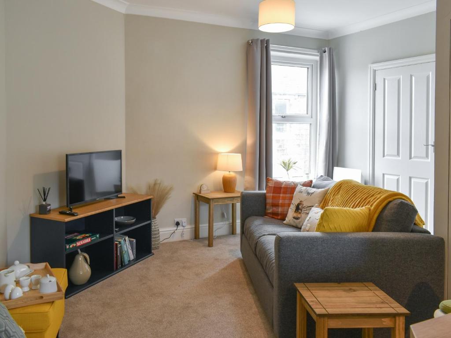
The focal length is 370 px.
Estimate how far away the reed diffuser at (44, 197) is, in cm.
306.2
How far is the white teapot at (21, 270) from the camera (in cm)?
226.6
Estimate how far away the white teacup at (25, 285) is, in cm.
208.2
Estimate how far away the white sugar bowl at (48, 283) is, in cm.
204.9
